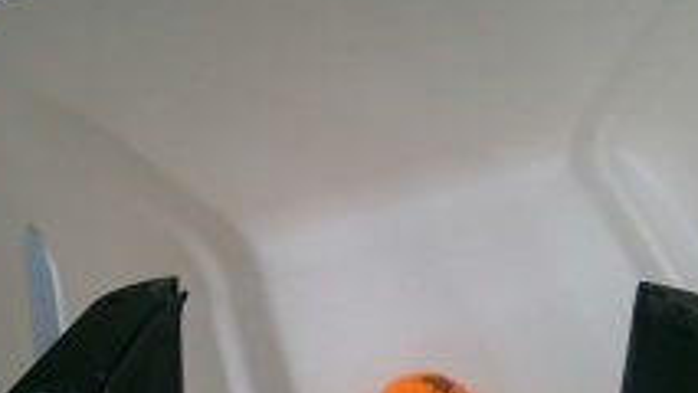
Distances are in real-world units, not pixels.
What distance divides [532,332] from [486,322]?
19mm

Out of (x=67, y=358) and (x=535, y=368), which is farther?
(x=535, y=368)

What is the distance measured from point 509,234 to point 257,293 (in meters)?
0.111

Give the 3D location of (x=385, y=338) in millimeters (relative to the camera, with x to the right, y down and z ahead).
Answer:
(15, 58, 286)

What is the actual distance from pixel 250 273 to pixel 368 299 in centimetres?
5.1

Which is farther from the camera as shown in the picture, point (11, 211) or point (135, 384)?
point (11, 211)

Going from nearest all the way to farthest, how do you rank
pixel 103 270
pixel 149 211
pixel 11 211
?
pixel 11 211, pixel 103 270, pixel 149 211

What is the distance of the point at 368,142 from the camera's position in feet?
0.950

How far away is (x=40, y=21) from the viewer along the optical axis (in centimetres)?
19.9

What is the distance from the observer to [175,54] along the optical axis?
0.750 ft

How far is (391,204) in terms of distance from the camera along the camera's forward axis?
312 millimetres

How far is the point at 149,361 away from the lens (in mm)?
84

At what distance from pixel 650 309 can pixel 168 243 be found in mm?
220

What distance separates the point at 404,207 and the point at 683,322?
225 mm

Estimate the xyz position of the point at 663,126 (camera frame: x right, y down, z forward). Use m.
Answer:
(0.130, -0.029, 0.302)

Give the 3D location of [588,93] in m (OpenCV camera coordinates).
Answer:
(0.100, -0.043, 0.306)

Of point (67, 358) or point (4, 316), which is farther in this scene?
point (4, 316)

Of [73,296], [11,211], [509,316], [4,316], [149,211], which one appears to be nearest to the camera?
[4,316]

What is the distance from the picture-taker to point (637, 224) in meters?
0.308

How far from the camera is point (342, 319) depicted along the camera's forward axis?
29.1cm

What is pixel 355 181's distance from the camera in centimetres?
30.3

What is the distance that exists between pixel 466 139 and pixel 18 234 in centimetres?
18.5

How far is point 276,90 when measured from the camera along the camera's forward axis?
0.255 m
